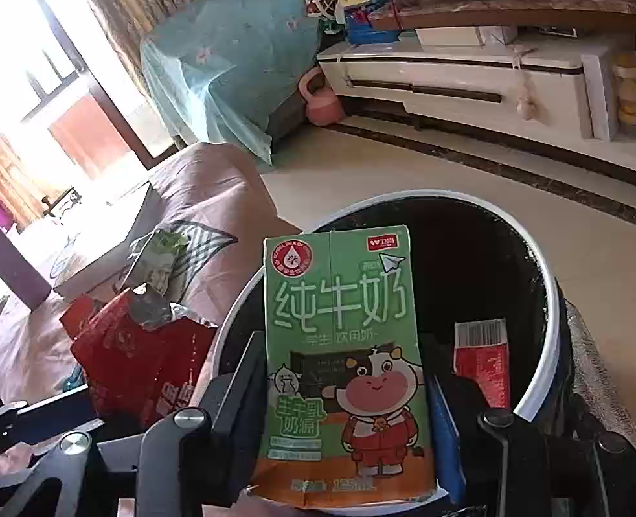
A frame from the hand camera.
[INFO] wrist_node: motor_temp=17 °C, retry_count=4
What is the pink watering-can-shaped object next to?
The white cabinet

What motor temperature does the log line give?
17 °C

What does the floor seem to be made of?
The floor seems to be made of smooth, glossy tiles.

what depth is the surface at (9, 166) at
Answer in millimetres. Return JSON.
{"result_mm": 2927}

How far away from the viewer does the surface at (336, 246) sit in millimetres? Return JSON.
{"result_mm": 125}

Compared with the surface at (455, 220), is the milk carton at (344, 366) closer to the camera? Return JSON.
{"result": true}

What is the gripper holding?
A green carton with a cartoon cow

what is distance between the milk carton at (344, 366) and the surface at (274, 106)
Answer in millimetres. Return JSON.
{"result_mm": 1694}

